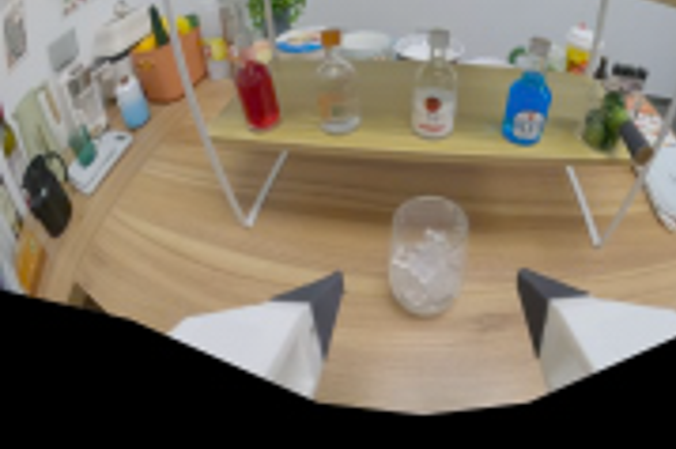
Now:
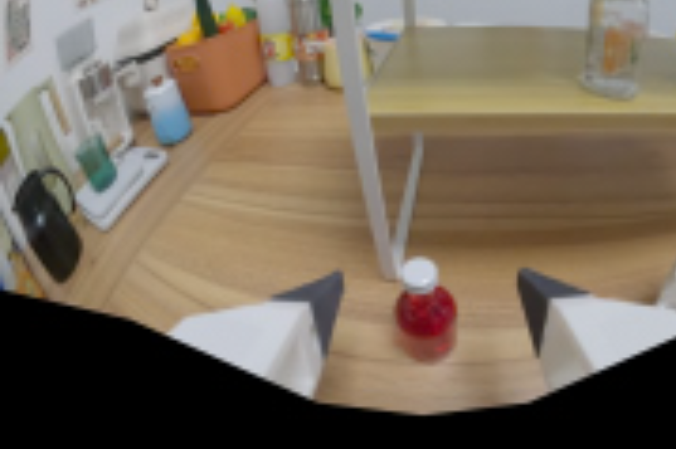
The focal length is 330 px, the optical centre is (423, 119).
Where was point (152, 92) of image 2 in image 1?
[121, 90]
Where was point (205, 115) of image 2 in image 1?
[160, 103]
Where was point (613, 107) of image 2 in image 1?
[325, 140]
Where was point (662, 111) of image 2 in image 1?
[359, 145]
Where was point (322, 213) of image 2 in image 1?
[221, 182]
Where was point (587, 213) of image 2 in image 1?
[388, 200]
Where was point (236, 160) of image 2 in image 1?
[176, 142]
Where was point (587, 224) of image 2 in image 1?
[383, 208]
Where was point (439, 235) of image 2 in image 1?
[282, 203]
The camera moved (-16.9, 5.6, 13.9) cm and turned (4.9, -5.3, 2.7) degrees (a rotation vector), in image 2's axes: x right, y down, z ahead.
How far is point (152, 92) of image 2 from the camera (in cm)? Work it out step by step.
Match in image 1: (121, 90)
Lens distortion: too large to triangulate
Estimated depth ≈ 42.1 cm
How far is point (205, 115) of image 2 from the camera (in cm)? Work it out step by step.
Match in image 1: (160, 103)
Lens distortion: too large to triangulate
Estimated depth ≈ 56.4 cm
